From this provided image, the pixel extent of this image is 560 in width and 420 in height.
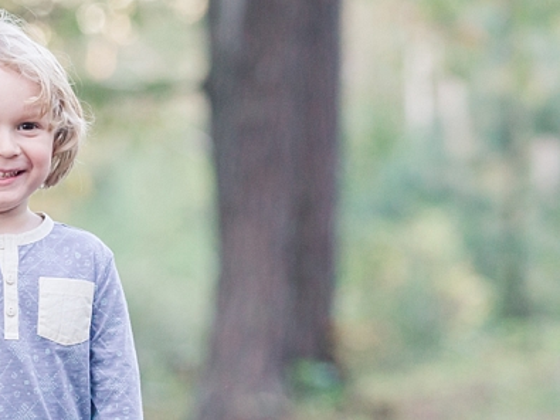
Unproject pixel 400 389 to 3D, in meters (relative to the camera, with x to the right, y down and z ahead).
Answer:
(1.33, 2.00, 13.90)

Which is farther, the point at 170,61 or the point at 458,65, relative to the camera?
the point at 170,61

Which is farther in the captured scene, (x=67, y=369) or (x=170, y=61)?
(x=170, y=61)

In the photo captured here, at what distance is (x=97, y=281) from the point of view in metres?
2.31

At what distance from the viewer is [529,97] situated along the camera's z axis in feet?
65.1

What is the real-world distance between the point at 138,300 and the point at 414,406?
5.74m

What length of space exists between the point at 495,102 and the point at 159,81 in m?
11.3

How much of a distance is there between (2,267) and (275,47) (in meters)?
8.25

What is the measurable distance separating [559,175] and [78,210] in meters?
10.4

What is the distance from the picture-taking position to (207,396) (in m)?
10.7

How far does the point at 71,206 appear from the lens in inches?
898

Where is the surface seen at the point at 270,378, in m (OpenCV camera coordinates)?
(-0.09, 1.46, 10.69)

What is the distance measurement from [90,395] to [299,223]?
991cm

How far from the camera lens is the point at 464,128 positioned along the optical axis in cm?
2403

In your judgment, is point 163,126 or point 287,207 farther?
point 163,126

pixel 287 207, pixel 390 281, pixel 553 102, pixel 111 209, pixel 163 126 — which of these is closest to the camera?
pixel 287 207

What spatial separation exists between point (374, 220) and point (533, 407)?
9.38 meters

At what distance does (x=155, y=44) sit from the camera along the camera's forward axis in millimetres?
20626

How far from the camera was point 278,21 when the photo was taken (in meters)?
10.3

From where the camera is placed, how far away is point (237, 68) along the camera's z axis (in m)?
10.6

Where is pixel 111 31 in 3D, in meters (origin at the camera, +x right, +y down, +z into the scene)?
(-1.71, -1.81, 12.29)

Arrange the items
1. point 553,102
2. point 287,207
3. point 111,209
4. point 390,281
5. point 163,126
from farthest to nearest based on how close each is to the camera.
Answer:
point 111,209, point 553,102, point 390,281, point 163,126, point 287,207

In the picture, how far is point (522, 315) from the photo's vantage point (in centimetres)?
2141
